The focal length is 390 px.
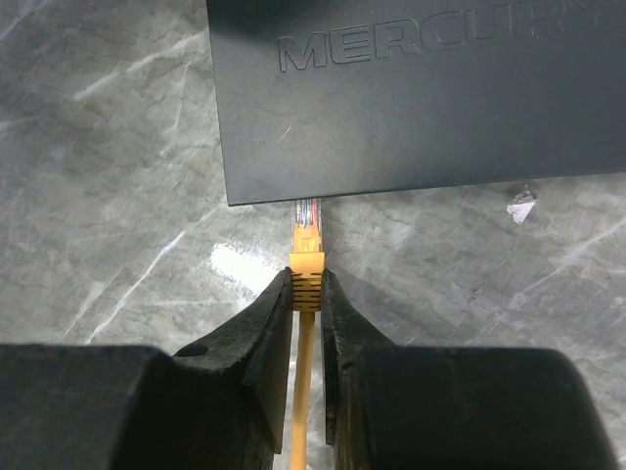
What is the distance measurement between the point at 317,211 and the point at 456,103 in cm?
6.1

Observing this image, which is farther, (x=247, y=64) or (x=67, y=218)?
(x=67, y=218)

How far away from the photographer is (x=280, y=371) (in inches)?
4.05

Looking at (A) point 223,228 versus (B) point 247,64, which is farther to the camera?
(A) point 223,228

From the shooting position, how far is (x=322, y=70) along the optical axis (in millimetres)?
130

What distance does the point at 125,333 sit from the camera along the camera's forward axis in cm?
18.2

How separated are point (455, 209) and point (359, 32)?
75mm

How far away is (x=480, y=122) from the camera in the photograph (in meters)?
0.128

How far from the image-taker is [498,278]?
6.06 inches

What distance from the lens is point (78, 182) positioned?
177 millimetres

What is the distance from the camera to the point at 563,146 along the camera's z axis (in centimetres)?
12.3

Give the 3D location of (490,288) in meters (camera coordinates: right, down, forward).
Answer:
(0.069, 0.022, 0.155)

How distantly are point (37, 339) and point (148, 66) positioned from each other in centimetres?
14.3

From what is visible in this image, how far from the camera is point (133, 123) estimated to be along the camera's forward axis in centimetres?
16.9

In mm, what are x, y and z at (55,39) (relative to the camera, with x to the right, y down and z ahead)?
(-119, -86, 170)

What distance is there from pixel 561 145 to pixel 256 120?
102 mm

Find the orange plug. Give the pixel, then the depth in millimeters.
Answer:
(308,250), 144 millimeters

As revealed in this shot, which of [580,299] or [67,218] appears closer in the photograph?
[580,299]
